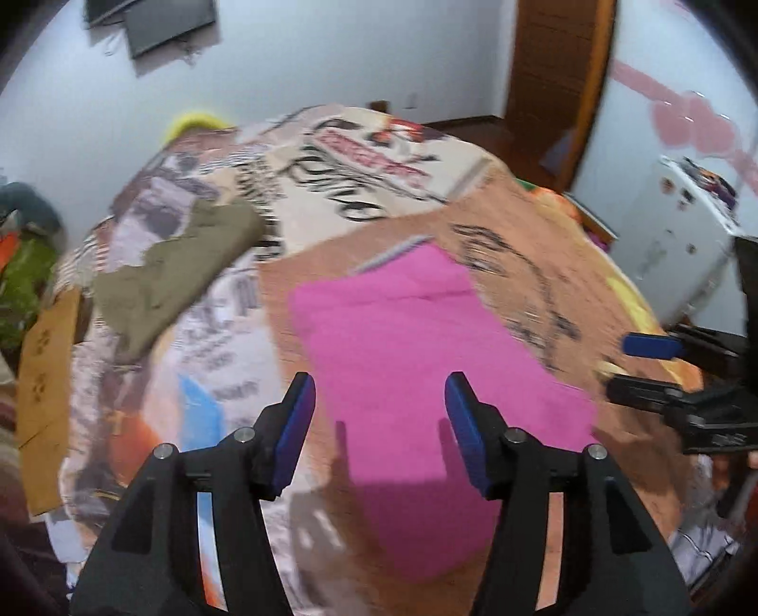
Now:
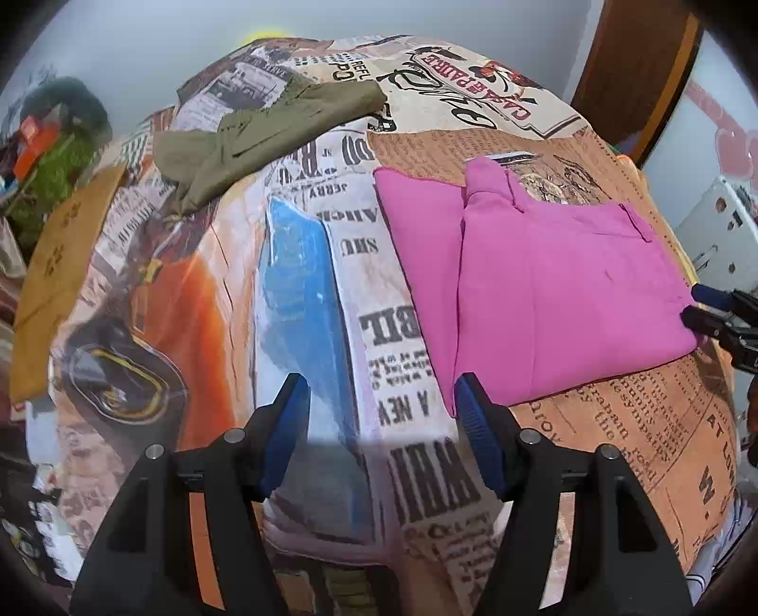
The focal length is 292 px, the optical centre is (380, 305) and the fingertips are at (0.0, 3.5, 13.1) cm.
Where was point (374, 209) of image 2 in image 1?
[253, 378]
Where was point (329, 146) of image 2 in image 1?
[223, 295]
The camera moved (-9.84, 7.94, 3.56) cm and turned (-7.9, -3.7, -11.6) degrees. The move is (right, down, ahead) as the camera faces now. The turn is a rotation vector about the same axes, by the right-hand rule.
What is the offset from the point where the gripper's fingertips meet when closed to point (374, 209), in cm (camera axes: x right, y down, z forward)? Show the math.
Same point in image 1: (253, 378)
Lens distortion: too large to triangulate
Estimated depth ≈ 20.8 cm
Right of the camera ≈ -0.4 cm
Down from the camera ≈ -7.1 cm
From the fingertips = (right, down, depth) - fingertips = (-0.4, -7.1, 20.8) - (0.0, 3.5, 13.1) = (-0.4, -10.6, 7.7) cm
Would the fingertips close on that exact spot? no
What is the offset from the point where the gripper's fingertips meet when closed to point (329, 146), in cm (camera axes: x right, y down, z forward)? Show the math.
Same point in image 1: (223, 295)
Lens distortion: too large to triangulate
Estimated depth ≈ 27.4 cm
Right of the camera ≈ -5.4 cm
Down from the camera ≈ -16.9 cm
From the fingertips = (right, down, depth) - fingertips = (-5.4, -16.9, 27.4) - (0.0, 3.5, 13.1) = (-5.4, -20.4, 14.3) cm
Would the fingertips close on that exact spot? no
